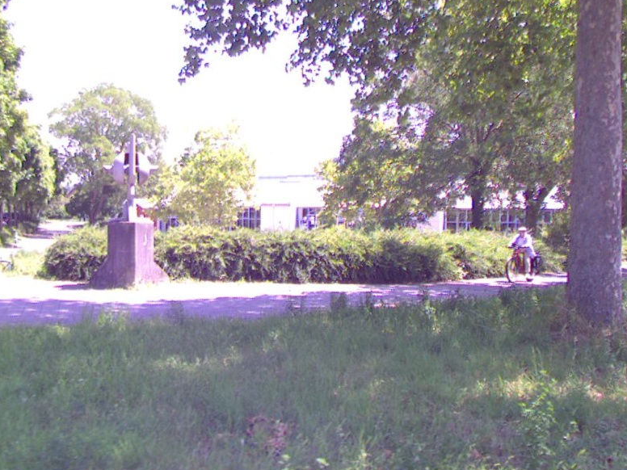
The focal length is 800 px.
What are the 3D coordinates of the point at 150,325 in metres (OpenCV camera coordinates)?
(-2.20, 1.19, 10.64)

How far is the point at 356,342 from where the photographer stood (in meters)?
9.44

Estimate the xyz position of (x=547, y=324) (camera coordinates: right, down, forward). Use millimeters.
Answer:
(2629, 987, 9767)

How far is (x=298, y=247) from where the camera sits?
20.1 meters

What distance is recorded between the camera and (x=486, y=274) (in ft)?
80.9

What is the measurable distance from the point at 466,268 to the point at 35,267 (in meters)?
12.0

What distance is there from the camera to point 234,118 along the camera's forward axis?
5896cm

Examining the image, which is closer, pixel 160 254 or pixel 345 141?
pixel 160 254

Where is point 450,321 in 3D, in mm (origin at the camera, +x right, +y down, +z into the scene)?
(1797, 1115, 11233)

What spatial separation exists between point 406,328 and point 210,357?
137 inches

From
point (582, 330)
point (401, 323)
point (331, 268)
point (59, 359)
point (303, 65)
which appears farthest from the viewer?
point (331, 268)

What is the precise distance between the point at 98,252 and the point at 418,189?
16.9 m

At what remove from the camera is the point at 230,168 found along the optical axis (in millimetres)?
54777

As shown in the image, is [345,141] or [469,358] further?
[345,141]

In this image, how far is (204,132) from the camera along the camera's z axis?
192ft

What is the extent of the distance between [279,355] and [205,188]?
4724 centimetres

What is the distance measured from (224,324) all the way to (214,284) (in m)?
7.45

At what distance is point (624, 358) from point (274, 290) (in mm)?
9671

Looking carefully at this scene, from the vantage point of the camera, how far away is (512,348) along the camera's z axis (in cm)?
929

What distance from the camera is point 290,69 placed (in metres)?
13.9

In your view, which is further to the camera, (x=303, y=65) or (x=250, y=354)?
(x=303, y=65)

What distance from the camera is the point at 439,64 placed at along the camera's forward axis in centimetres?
1763

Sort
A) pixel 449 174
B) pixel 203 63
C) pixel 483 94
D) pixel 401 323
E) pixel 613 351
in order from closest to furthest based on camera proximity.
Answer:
pixel 613 351 → pixel 401 323 → pixel 203 63 → pixel 483 94 → pixel 449 174
